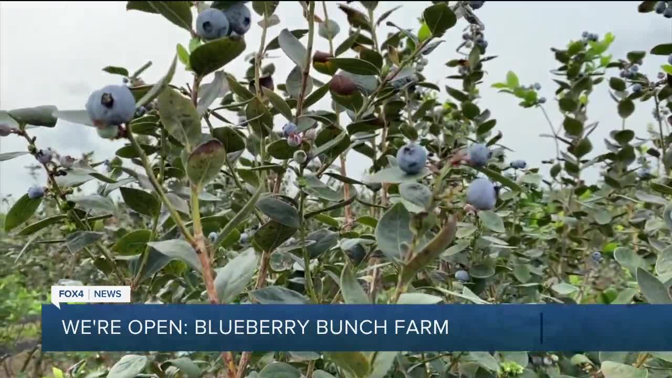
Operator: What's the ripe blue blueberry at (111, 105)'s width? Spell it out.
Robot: seventeen millimetres
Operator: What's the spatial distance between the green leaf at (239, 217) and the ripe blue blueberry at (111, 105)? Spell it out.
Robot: sixty-five millimetres
